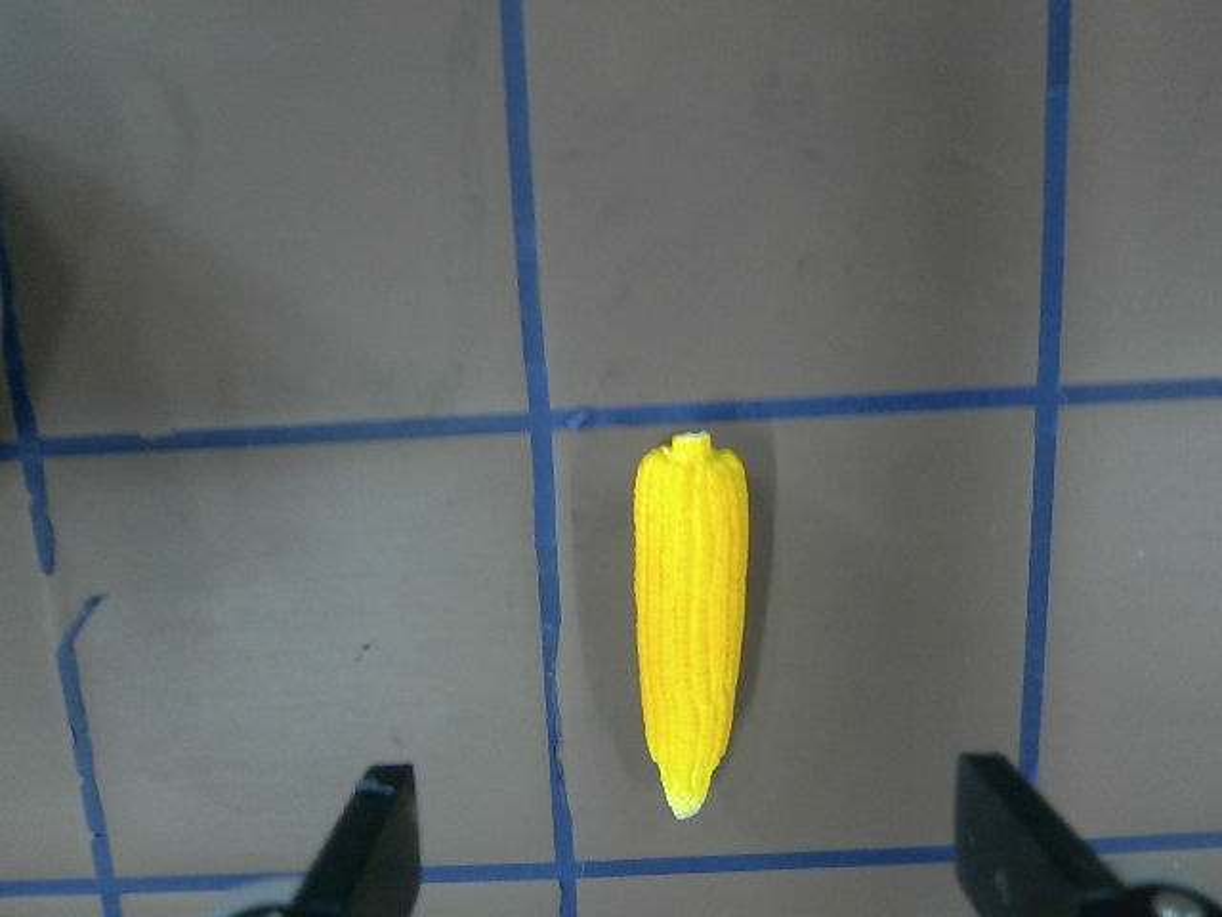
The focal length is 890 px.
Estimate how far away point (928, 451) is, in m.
0.418
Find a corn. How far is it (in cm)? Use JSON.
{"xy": [690, 501], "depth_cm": 37.8}
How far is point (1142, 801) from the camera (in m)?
0.451
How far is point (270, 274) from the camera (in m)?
0.405
